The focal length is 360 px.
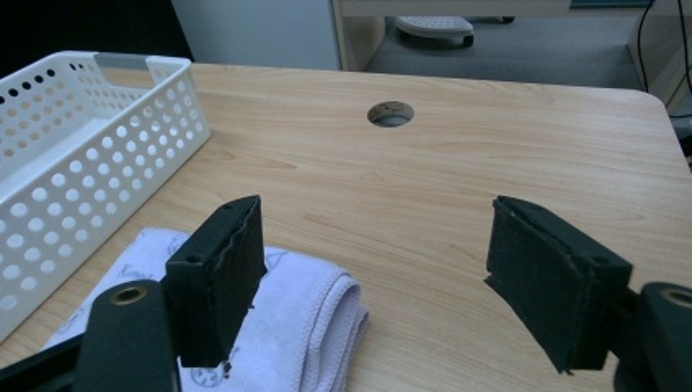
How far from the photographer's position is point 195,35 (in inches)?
61.26

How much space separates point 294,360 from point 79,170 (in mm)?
217

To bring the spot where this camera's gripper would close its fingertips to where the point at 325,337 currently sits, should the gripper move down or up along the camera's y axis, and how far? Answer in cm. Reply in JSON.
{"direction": "down", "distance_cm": 6.4}

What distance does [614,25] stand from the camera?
1.617 m

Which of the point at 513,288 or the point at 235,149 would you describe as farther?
the point at 235,149

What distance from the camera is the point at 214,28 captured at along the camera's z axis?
1508mm

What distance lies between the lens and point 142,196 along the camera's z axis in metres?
0.316

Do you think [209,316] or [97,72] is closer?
[209,316]

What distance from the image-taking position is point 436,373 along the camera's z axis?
19.2 cm

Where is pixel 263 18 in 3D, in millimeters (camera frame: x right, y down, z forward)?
(-325, -715, 1416)

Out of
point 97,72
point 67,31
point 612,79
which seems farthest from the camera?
point 612,79

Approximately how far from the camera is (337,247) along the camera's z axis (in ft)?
0.854

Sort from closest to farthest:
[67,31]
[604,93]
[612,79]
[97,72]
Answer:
[604,93]
[97,72]
[67,31]
[612,79]

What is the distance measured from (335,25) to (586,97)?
3.892 ft

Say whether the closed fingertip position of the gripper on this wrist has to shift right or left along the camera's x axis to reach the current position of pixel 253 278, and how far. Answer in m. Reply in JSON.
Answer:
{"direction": "left", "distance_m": 0.032}

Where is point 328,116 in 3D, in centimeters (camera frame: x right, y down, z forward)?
(-1.7, -8.7, 38.4)

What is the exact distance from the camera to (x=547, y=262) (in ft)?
0.246

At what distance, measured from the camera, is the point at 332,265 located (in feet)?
0.648

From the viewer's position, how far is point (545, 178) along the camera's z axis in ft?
0.922

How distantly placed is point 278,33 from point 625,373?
5.188ft

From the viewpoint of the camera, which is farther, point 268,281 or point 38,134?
point 38,134

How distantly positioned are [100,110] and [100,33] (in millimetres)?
1017

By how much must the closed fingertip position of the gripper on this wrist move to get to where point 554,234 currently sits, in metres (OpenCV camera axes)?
(0.036, 0.000, -0.036)

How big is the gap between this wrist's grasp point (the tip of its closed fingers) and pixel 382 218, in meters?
0.164

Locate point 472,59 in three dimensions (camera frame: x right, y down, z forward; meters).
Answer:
(0.569, -0.610, 1.567)

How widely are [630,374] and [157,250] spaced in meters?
0.237

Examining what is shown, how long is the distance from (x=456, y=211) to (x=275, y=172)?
165 millimetres
